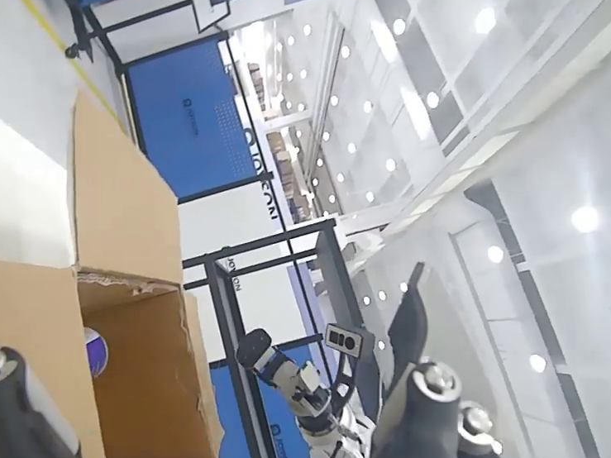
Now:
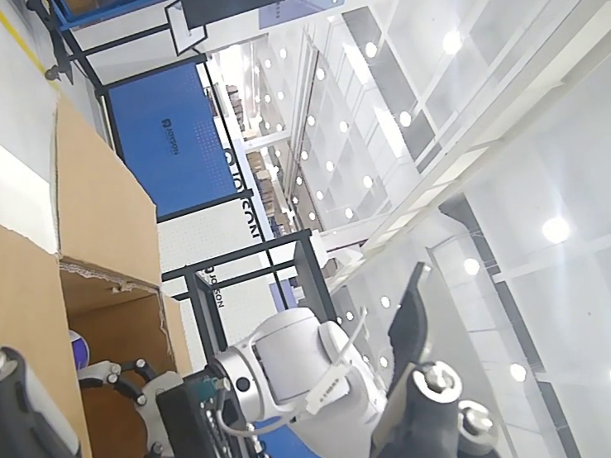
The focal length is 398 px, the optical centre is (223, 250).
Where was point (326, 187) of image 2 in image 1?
[348, 169]
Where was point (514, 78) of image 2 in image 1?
[550, 59]
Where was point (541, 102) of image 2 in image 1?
[578, 86]
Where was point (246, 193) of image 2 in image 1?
[266, 175]
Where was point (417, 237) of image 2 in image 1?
[439, 223]
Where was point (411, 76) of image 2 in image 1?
[440, 55]
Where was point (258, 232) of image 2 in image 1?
[277, 214]
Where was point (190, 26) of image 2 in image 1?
[213, 1]
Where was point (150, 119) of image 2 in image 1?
[170, 98]
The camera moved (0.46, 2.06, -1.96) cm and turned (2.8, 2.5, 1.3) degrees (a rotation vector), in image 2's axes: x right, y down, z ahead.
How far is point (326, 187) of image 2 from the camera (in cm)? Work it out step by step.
In image 1: (348, 169)
Lens distortion: small
With the camera's turn undone = (348, 169) rotated by (-2.8, -2.5, -1.3) degrees = (327, 187)
Disparity in x = 327 - 326 = 1 px, too small to triangulate
Depth ≈ 596.6 cm
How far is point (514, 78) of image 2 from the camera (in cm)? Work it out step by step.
In image 1: (550, 59)
Lens distortion: too large to triangulate
Depth ≈ 399.2 cm
